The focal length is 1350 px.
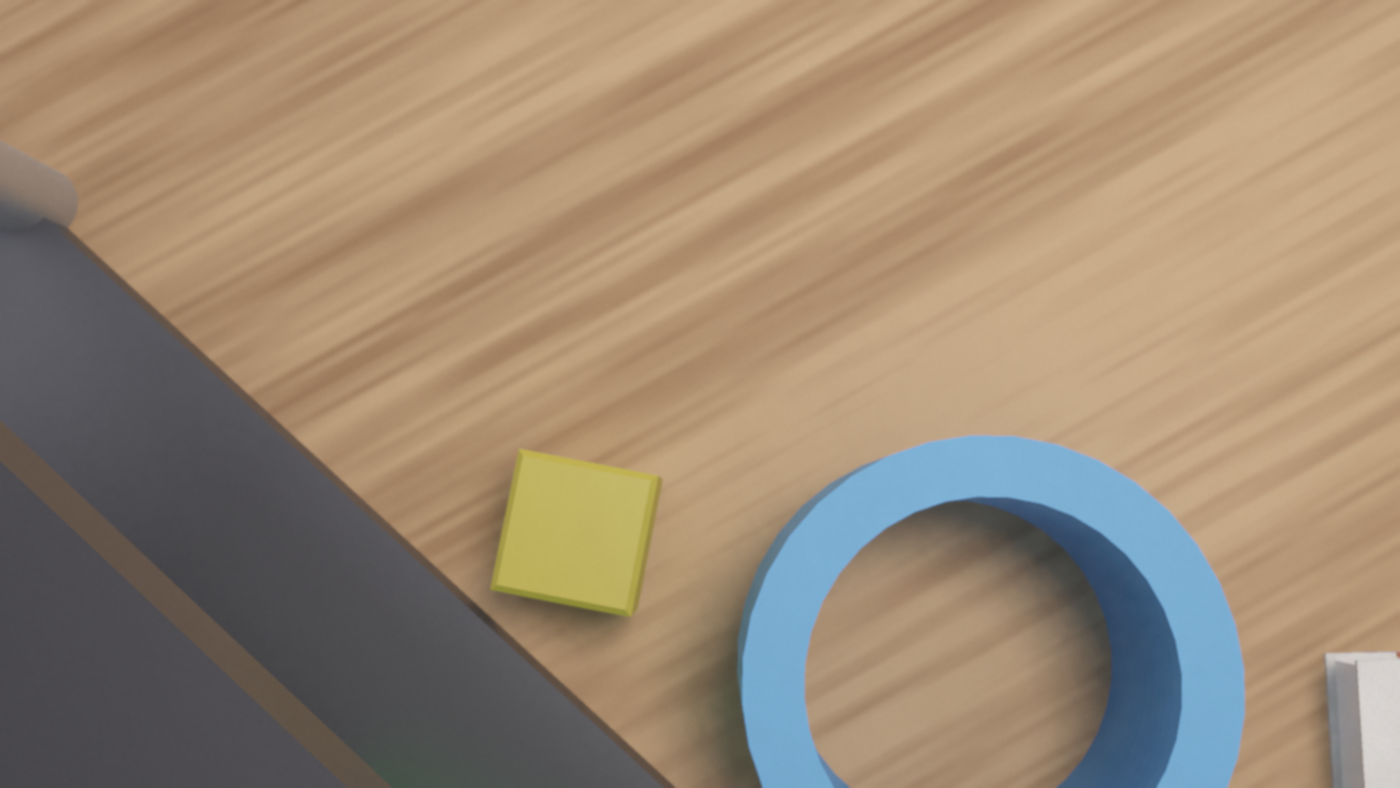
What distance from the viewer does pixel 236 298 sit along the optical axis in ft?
1.079

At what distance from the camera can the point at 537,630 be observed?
1.053 ft

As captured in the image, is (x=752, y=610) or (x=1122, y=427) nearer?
(x=752, y=610)

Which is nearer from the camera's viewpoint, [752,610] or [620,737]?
[752,610]

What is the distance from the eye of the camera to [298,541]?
0.311 meters

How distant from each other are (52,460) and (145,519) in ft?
0.085

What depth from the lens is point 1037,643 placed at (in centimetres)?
32.0

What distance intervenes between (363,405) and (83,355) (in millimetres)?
65

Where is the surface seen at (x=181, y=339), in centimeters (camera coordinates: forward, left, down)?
(32.0, 12.3, -1.3)

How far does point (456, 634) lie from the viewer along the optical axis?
309 millimetres

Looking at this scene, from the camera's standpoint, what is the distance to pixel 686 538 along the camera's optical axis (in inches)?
12.70

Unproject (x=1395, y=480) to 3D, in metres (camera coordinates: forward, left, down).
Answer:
(0.323, -0.166, 0.021)

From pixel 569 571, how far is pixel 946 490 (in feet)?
0.269

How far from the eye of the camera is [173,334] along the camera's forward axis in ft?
1.043

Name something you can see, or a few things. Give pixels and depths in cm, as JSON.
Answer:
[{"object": "cube", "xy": [577, 533], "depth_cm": 29.2}]

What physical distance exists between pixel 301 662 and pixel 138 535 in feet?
0.158

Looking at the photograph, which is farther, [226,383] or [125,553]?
[226,383]

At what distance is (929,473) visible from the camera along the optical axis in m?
0.276
